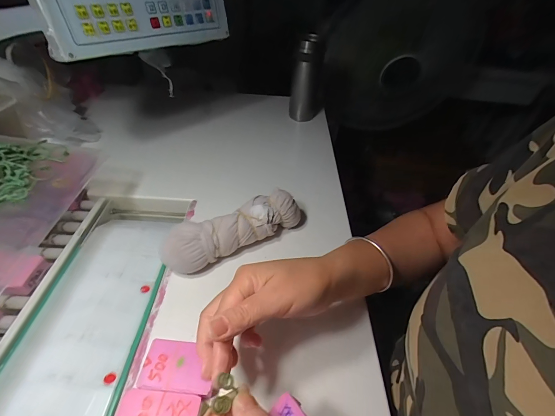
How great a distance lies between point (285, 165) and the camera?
32.81 inches

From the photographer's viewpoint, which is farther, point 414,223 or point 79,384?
point 414,223

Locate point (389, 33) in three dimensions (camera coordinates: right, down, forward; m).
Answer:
(0.295, -0.461, 0.741)

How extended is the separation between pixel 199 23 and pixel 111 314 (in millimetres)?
419

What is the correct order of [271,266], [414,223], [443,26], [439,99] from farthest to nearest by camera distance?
1. [439,99]
2. [443,26]
3. [414,223]
4. [271,266]

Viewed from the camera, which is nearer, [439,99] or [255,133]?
[255,133]

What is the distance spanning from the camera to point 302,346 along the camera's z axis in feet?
1.025

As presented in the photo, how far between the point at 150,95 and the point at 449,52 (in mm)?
870

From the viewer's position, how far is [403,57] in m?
0.798

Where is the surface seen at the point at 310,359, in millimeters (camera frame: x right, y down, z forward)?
(36, 165, 305)

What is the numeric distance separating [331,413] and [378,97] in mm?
903

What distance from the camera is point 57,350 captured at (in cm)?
28.3

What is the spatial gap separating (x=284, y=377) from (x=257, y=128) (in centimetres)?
61.0

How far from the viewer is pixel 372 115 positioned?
1.003 metres

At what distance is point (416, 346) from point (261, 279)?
5.63 inches

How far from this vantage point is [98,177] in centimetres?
48.7

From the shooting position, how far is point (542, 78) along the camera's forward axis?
3.559 feet

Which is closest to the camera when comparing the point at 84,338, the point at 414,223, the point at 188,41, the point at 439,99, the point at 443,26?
the point at 84,338

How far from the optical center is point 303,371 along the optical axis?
0.297 m

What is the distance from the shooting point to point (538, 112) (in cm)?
128.1

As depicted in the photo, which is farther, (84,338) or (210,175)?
(210,175)

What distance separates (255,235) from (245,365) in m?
0.155

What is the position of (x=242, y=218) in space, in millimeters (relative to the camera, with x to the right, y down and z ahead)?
(-47, 14, 372)
